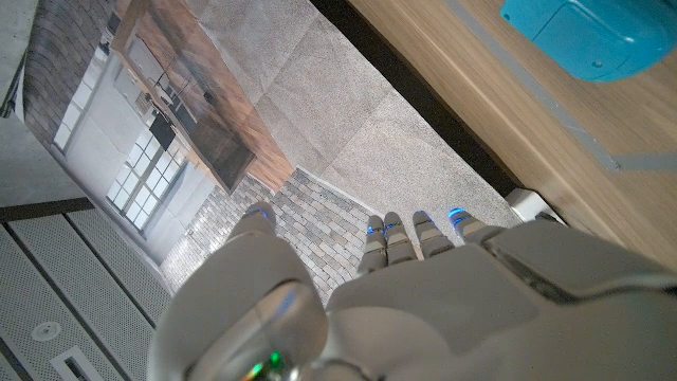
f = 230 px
Distance from camera: which is greater, the point at (255, 55) or the point at (164, 185)?
point at (164, 185)

i need the depth for the point at (415, 185)
Use mm. A rough figure will do. Number only.
481

please estimate depth for the point at (218, 206)
Use mm. A rough figure will do. Number only.
600

I'd like the distance from the camera to the point at (63, 158). Use mm. A rough figure will do. Number only.
711

Find the depth of the point at (456, 186). Use mm. A rough figure will do. Number only.
461

What depth does the camera see the point at (518, 198) at? Use mm. A rough figure will do. Number only.
452

